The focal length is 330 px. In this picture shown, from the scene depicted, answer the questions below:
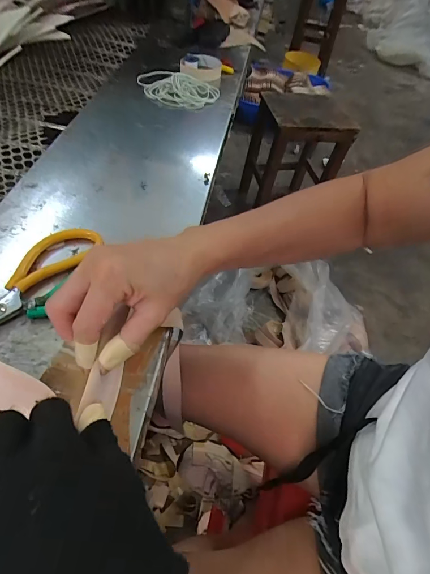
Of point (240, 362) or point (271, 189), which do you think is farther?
point (271, 189)

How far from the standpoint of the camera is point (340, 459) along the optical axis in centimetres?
35.8

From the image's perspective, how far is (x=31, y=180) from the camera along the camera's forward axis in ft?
1.35

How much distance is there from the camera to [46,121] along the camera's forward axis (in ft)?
1.73

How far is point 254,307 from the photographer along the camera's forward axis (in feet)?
3.90

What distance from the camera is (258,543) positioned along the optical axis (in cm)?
37.2

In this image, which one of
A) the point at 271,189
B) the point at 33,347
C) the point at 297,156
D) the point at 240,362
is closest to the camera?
the point at 33,347

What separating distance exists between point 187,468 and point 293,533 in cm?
31.0

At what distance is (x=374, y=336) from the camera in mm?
1213

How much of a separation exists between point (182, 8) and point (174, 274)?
758 mm

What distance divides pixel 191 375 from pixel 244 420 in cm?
8.9

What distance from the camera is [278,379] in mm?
431

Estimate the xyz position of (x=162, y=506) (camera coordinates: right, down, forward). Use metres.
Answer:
(-0.131, 0.550, 0.816)

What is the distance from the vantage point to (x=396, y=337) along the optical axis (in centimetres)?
120.4

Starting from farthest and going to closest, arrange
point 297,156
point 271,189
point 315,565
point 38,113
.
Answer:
point 297,156 > point 271,189 > point 38,113 > point 315,565

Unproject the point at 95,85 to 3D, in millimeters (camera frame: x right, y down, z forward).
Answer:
(-220, -371, 599)

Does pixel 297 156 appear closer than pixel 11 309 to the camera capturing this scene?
No

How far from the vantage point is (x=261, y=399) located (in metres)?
0.41

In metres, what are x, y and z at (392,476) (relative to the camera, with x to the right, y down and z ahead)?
(0.140, 0.149, 0.256)

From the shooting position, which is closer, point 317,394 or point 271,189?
point 317,394

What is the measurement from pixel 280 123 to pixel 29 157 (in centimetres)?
84.7

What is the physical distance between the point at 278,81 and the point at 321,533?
2051mm

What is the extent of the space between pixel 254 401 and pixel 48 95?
2.026 feet
